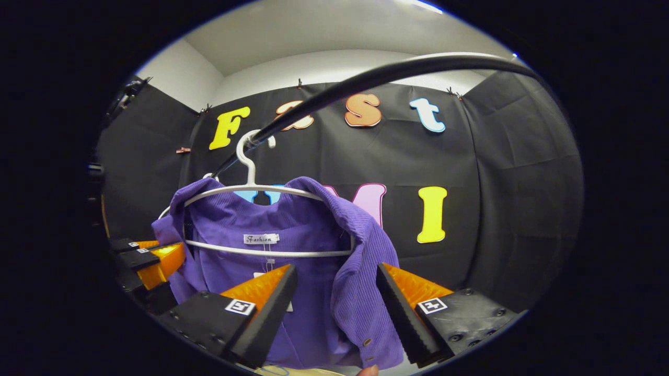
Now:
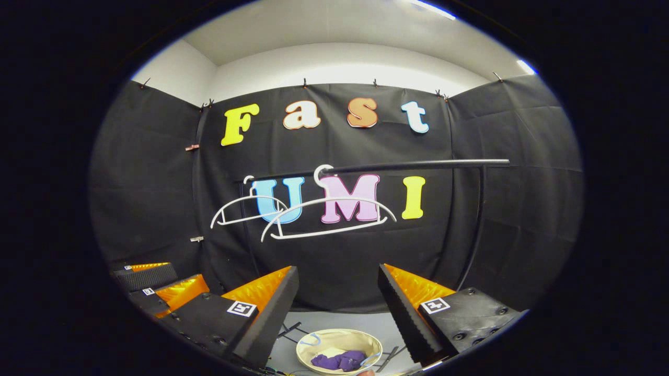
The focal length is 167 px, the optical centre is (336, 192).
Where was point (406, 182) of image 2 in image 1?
[423, 194]
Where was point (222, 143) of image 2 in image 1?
[210, 147]
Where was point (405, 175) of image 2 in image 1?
[421, 185]
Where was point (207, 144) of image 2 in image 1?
[197, 148]
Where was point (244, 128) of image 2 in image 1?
[233, 131]
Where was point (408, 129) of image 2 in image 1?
[420, 128]
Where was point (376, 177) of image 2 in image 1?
[382, 187]
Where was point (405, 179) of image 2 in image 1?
[421, 191]
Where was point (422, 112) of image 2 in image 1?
[435, 109]
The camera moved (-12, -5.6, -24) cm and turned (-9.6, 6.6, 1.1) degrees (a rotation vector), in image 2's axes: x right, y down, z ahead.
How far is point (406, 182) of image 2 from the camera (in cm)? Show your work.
Same point in image 1: (423, 194)
Lens distortion: too large to triangulate
Estimated depth ≈ 99.6 cm
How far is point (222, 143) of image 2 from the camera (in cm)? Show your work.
Same point in image 1: (210, 147)
Lens distortion: too large to triangulate
Estimated depth ≈ 87.0 cm
